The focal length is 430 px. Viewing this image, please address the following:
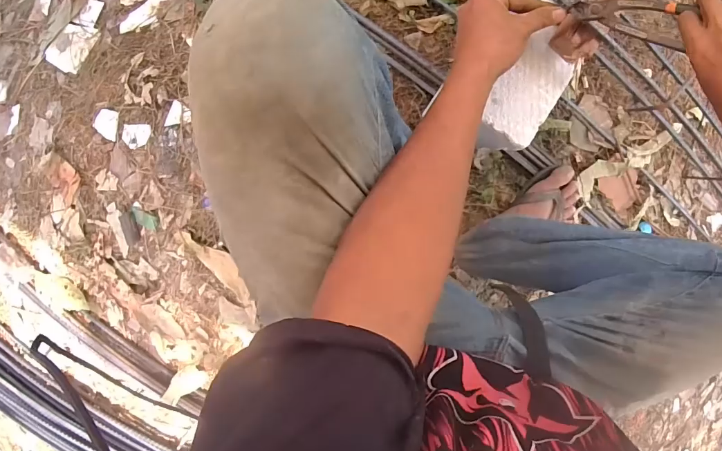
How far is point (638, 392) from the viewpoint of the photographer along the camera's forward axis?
364mm

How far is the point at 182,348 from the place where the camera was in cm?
70.0

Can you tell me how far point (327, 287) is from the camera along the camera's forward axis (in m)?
0.287

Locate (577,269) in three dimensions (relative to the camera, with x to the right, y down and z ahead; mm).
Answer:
(283, 56, 507)

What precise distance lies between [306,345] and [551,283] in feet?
1.443

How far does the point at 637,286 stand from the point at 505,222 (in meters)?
0.246

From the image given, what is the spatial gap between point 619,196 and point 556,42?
1.399 ft

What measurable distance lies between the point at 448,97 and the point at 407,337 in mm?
198

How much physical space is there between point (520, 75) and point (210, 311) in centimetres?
59.5

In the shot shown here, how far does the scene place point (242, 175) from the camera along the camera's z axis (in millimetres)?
261

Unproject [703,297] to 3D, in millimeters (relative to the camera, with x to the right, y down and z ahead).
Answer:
(348, 70, 331)

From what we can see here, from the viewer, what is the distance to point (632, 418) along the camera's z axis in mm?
804

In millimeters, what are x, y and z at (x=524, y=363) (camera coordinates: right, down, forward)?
(158, 137, 384)

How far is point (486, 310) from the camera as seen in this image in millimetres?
399

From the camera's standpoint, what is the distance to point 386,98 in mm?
315

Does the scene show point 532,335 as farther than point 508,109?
No

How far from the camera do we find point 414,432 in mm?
223

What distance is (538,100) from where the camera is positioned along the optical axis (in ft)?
1.518

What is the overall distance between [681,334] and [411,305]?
0.996 feet
